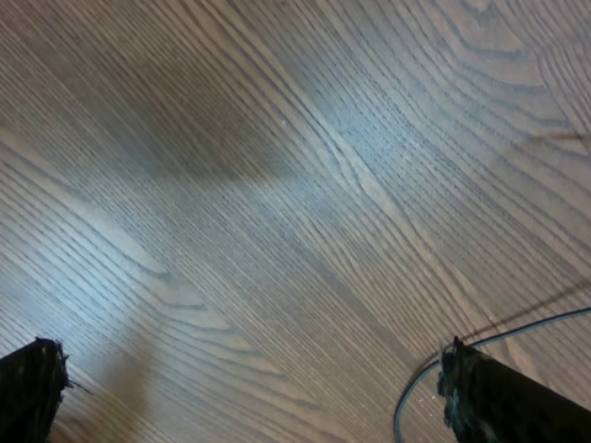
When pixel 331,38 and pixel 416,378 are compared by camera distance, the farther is pixel 416,378.
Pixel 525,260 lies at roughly 12.8 in from the camera.
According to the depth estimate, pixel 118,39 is 9.6 in from the camera.
